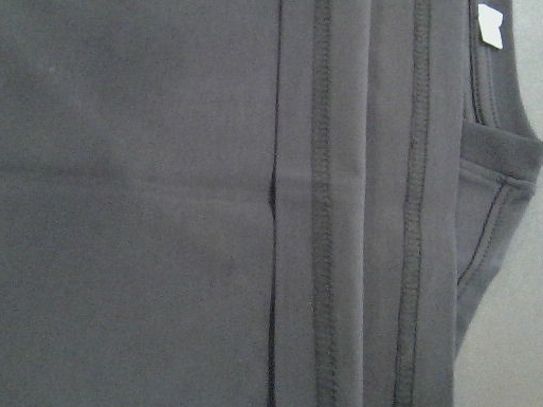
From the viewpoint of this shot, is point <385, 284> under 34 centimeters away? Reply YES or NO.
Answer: YES
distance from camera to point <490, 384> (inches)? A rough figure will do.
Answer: 8 inches
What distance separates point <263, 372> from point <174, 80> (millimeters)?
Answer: 112 millimeters
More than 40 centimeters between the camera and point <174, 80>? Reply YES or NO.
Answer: NO
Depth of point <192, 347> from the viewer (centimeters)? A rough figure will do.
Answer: 17 centimeters
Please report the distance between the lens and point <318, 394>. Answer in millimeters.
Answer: 173 millimeters
